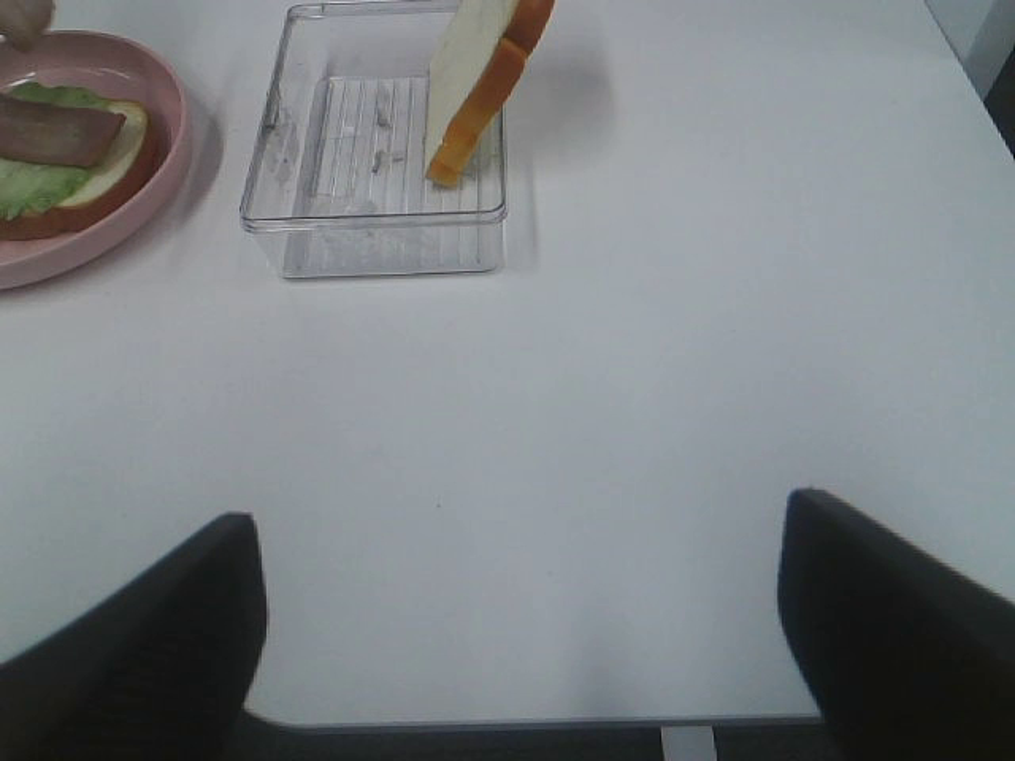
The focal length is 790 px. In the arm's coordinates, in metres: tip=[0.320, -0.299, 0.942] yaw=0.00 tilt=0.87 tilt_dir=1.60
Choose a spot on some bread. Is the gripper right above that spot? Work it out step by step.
Bread: pixel (129, 165)
Spot straight below the gripper: (512, 701)
Error right in the picture: about -0.212 m
Error up in the picture: about 0.281 m
Picture right, in the arm's axes = (cos(yaw), sin(yaw)) = (cos(0.00), sin(0.00)) = (1.000, 0.000)
Picture up, in the arm's axes = (-sin(yaw), cos(yaw)) = (0.000, 1.000)
Move = error right * picture right + error up * picture up = -0.212 * (1.000, 0.000) + 0.281 * (0.000, 1.000) = (-0.212, 0.281) m
Target = tip + move = (0.320, -0.299) + (-0.212, 0.281) = (0.108, -0.018) m
Length of the move = sqrt((-0.212)^2 + 0.281^2) = 0.352 m
Lined up (within 0.02 m)? 0.352 >= 0.02, so no
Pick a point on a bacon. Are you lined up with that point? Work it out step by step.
Bacon: pixel (40, 133)
Spot straight below the gripper: (512, 701)
Error right in the picture: about -0.262 m
Error up in the picture: about 0.297 m
Picture right, in the arm's axes = (cos(yaw), sin(yaw)) = (cos(0.00), sin(0.00)) = (1.000, 0.000)
Picture up, in the arm's axes = (-sin(yaw), cos(yaw)) = (0.000, 1.000)
Move = error right * picture right + error up * picture up = -0.262 * (1.000, 0.000) + 0.297 * (0.000, 1.000) = (-0.262, 0.297) m
Target = tip + move = (0.320, -0.299) + (-0.262, 0.297) = (0.058, -0.002) m
Length of the move = sqrt((-0.262)^2 + 0.297^2) = 0.396 m
Lined up (within 0.02 m)? 0.396 >= 0.02, so no
